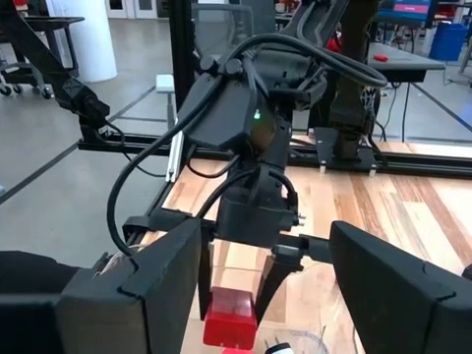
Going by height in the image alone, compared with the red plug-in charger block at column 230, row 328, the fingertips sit higher.
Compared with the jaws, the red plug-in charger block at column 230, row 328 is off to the left.
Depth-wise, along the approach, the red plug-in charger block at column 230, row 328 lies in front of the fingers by 11.9cm.
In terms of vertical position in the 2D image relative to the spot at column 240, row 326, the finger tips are further up.
